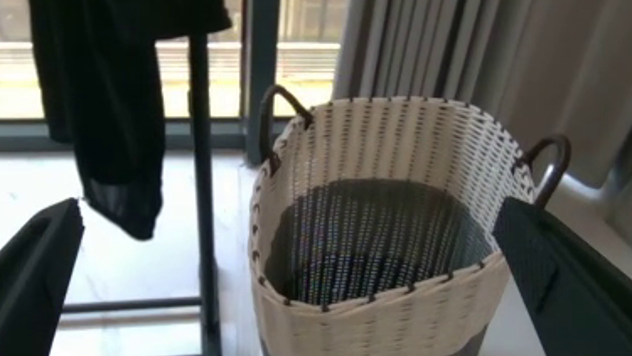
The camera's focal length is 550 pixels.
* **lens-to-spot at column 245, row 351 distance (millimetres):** 1093
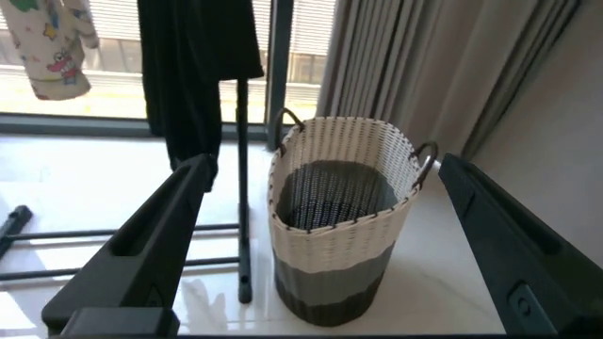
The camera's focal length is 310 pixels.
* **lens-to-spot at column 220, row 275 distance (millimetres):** 1015
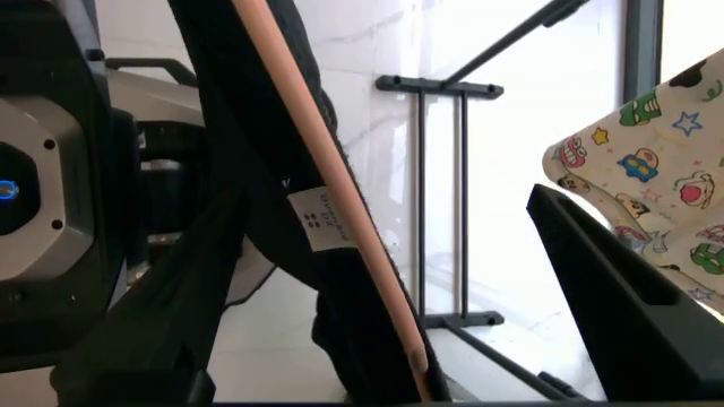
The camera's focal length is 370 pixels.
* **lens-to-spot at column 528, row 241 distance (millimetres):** 1300
